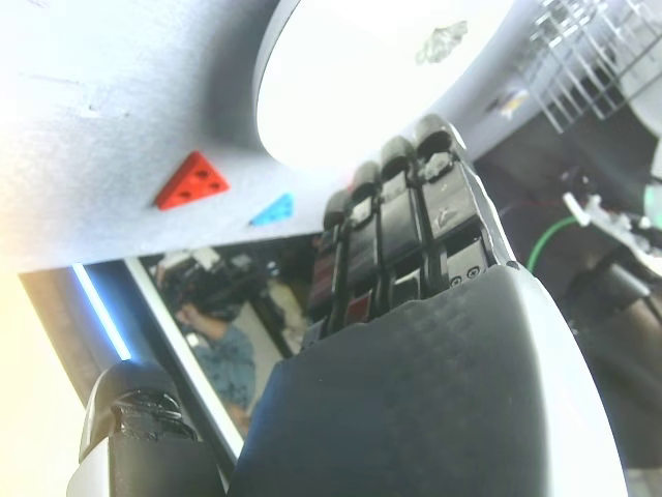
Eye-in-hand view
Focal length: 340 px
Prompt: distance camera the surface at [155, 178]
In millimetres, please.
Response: around 219mm

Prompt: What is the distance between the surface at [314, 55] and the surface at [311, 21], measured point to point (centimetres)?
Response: around 2.5cm

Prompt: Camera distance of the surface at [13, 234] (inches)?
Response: around 7.5in

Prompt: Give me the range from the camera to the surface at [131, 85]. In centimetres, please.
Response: around 15.3cm

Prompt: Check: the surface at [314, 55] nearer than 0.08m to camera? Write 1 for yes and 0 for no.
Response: 0

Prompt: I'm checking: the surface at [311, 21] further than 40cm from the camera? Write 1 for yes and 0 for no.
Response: 0

